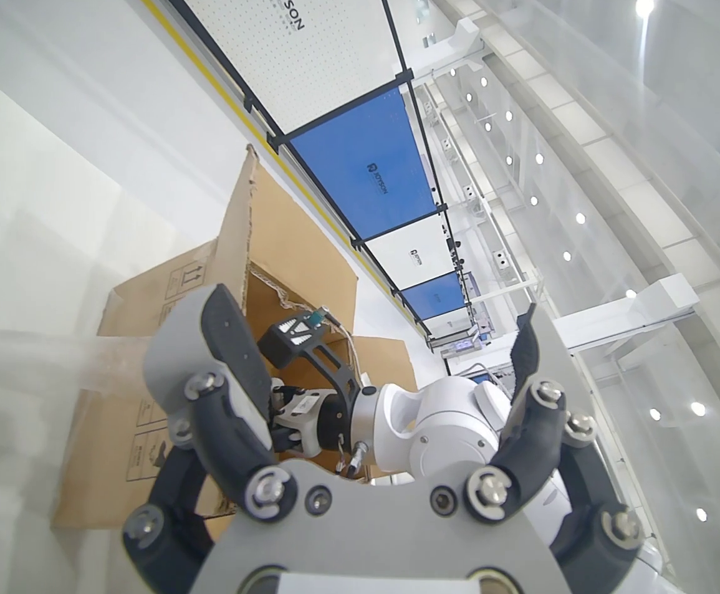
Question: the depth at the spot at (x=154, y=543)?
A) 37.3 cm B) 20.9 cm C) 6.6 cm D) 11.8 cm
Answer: C)

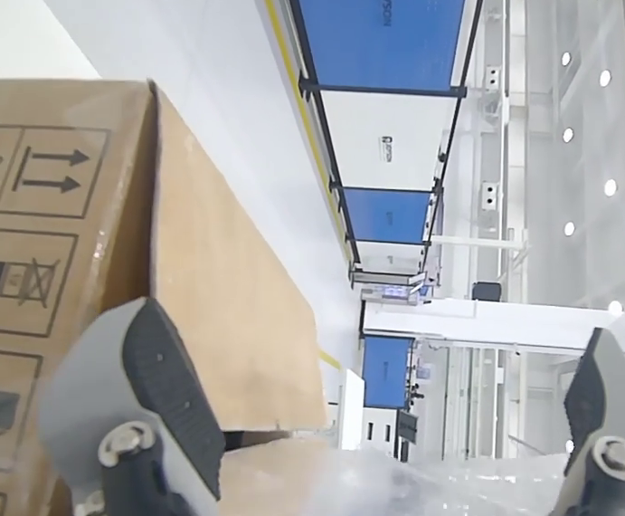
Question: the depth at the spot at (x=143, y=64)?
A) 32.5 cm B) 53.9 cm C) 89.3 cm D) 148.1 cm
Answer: D)

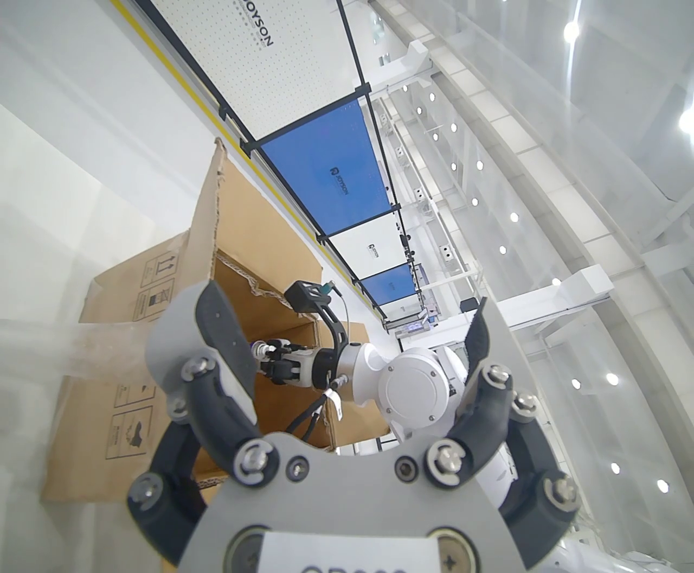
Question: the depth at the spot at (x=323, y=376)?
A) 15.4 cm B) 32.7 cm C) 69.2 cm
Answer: B)

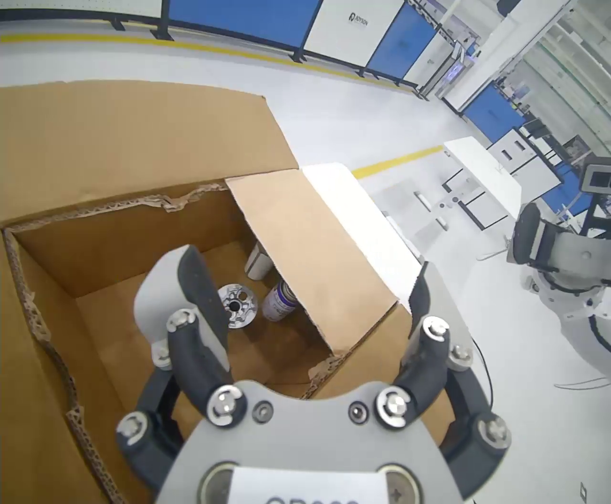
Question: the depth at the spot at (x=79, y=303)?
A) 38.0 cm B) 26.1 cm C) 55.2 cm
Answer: B)

